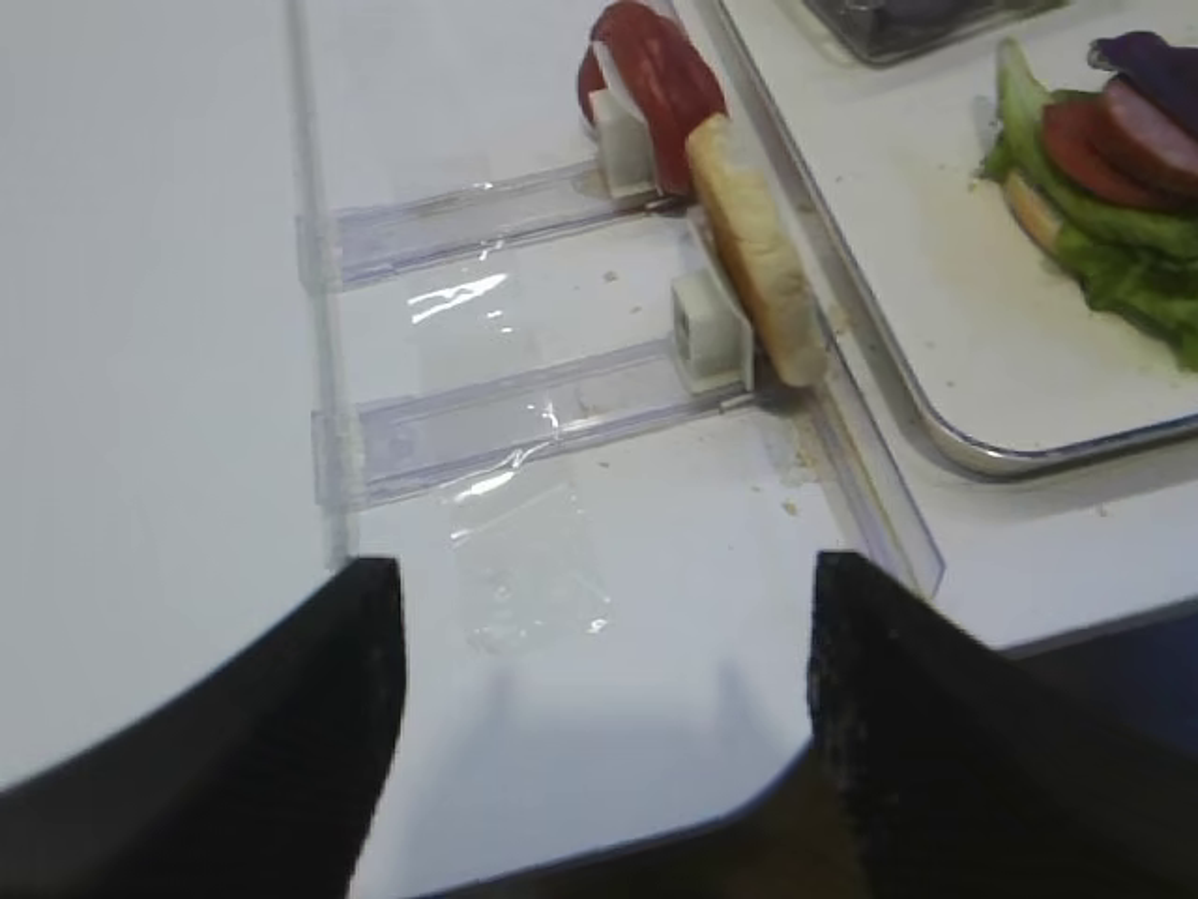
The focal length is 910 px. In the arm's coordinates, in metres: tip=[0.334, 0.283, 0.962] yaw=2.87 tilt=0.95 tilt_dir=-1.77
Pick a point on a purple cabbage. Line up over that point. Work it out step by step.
Purple cabbage: pixel (1163, 70)
Where the gripper would land: (661, 819)
Offset right in the picture ≈ 0.181 m
Offset up in the picture ≈ 0.218 m
Picture right, in the arm's axes = (cos(yaw), sin(yaw)) = (cos(2.87), sin(2.87)) = (-0.963, 0.268)
Picture up, in the arm's axes = (-sin(yaw), cos(yaw)) = (-0.268, -0.963)
Move = offset right · picture right + offset up · picture up = 0.181 · (-0.963, 0.268) + 0.218 · (-0.268, -0.963) = (-0.233, -0.161) m
Goal = tip + move = (0.334, 0.283) + (-0.233, -0.161) = (0.101, 0.122) m
Length of the move = √((-0.233)² + (-0.161)²) = 0.283 m
Lined up to begin with (within 0.02 m)? 0.283 ≥ 0.02, so no
